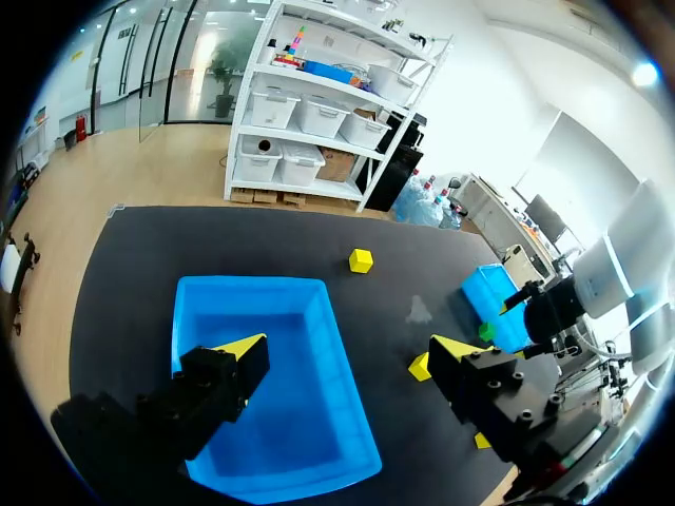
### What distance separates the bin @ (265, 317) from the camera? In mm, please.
269 mm

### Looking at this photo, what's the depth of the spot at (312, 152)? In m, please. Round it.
1.47 m

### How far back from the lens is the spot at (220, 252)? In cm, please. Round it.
31 cm

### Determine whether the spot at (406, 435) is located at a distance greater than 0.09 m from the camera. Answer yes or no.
yes

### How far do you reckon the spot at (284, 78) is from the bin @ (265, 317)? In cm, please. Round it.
176 cm

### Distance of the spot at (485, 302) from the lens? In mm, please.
436 mm

